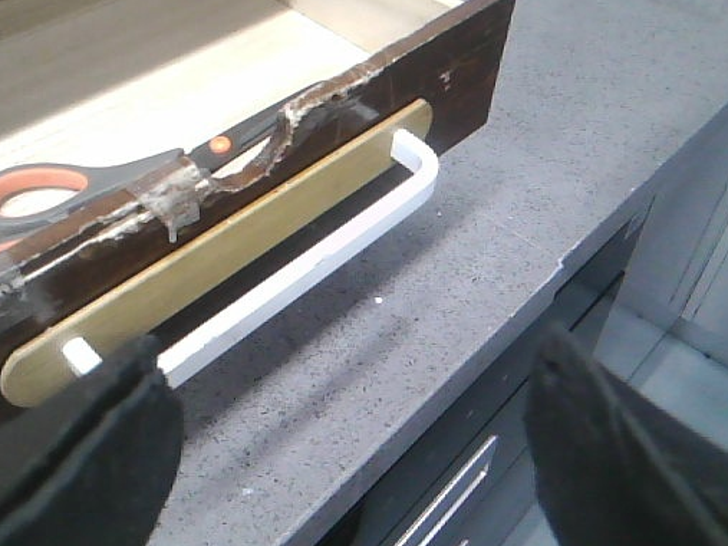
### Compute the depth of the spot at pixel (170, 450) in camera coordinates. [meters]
Roughly 0.109 meters from the viewpoint.

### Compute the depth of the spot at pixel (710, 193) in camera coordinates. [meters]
Roughly 1.064 meters from the viewpoint.

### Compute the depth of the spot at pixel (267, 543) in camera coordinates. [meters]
Roughly 0.339 meters from the viewpoint.

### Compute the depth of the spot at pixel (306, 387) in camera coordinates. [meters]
Roughly 0.394 meters from the viewpoint.

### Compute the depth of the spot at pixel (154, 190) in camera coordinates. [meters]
Roughly 0.222 meters from the viewpoint.

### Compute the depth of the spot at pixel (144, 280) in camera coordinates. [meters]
Roughly 0.233 meters from the viewpoint.

